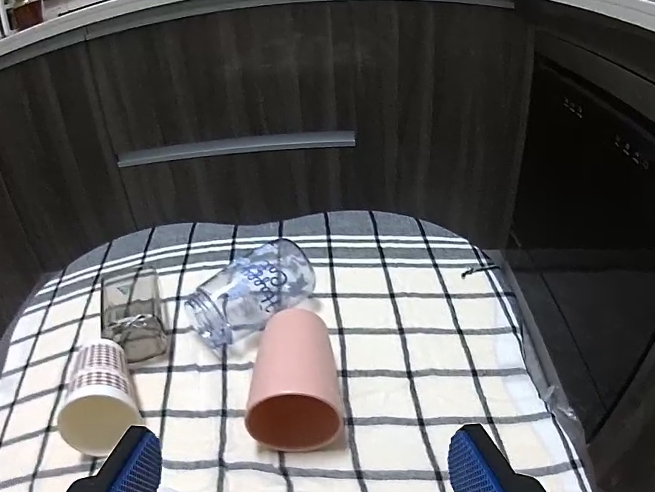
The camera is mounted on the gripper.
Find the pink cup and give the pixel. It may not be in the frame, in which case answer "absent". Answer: (294, 384)
